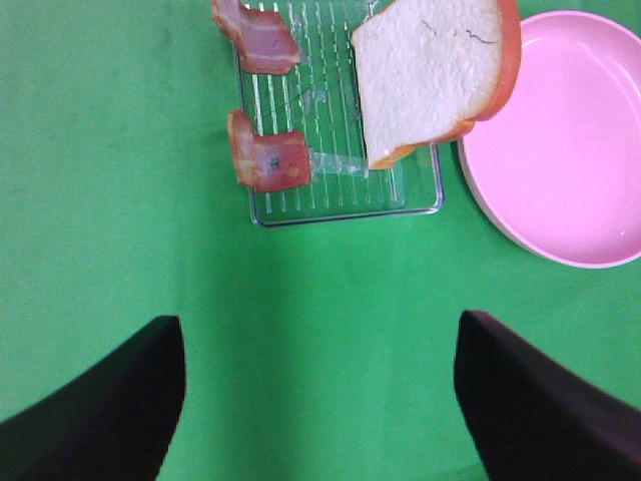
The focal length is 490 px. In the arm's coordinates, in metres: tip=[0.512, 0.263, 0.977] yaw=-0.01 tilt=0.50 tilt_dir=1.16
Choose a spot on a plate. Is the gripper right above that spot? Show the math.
Plate: at (553, 165)
Going straight down, the gripper lands at: (241, 292)
Error right in the image: about 0.257 m
Error up in the image: about 0.108 m
Image right, in the arm's axes = (cos(yaw), sin(yaw)) = (cos(-0.01), sin(-0.01)) = (1.000, -0.010)
Image up, in the arm's axes = (-sin(yaw), cos(yaw)) = (0.010, 1.000)
Move = error right * image right + error up * image up = 0.257 * (1.000, -0.010) + 0.108 * (0.010, 1.000) = (0.258, 0.105) m
New position = tip + move = (0.512, 0.263) + (0.258, 0.105) = (0.770, 0.368) m
Length of the move = sqrt(0.258^2 + 0.105^2) = 0.279 m
Lined up (within 0.02 m)? 0.279 >= 0.02, so no
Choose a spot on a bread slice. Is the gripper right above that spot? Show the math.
Bread slice: at (439, 60)
Going straight down, the gripper lands at: (241, 292)
Error right in the image: about 0.112 m
Error up in the image: about 0.149 m
Image right, in the arm's axes = (cos(yaw), sin(yaw)) = (cos(-0.01), sin(-0.01)) = (1.000, -0.010)
Image up, in the arm's axes = (-sin(yaw), cos(yaw)) = (0.010, 1.000)
Move = error right * image right + error up * image up = 0.112 * (1.000, -0.010) + 0.149 * (0.010, 1.000) = (0.113, 0.148) m
New position = tip + move = (0.512, 0.263) + (0.113, 0.148) = (0.625, 0.411) m
Length of the move = sqrt(0.113^2 + 0.148^2) = 0.186 m
Lined up (within 0.02 m)? 0.186 >= 0.02, so no
